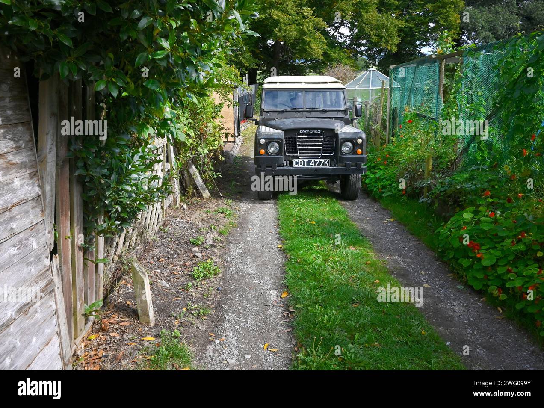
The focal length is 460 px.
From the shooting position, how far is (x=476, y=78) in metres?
6.61

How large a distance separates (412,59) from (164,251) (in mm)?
32509

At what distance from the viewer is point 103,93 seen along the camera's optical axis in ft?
9.04

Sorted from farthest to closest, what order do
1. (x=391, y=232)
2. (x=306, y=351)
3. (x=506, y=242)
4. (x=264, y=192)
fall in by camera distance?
(x=264, y=192) → (x=391, y=232) → (x=506, y=242) → (x=306, y=351)

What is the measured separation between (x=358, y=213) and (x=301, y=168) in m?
1.28

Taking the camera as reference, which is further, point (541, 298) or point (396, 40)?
point (396, 40)

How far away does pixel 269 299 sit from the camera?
4594mm

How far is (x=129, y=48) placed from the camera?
2.75 metres

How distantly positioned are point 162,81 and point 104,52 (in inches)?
13.8

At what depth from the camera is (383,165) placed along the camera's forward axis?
30.9 ft

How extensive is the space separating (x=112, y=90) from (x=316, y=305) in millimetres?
2645

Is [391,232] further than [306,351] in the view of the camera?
Yes

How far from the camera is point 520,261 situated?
4196mm

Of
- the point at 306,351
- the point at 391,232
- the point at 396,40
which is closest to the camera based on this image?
the point at 306,351

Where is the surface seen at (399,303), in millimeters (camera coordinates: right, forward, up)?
(1212, 4334, -944)

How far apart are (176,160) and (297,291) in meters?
3.35

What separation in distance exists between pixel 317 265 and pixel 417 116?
203 inches

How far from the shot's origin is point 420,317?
159 inches

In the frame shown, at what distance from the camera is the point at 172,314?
4141 mm

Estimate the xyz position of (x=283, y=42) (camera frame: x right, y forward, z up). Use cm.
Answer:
(68, 2650, 933)

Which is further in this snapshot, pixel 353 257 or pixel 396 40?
pixel 396 40

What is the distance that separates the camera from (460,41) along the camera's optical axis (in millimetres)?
35088

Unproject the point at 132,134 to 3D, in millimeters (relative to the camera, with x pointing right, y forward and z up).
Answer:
(-1246, 4088, 620)
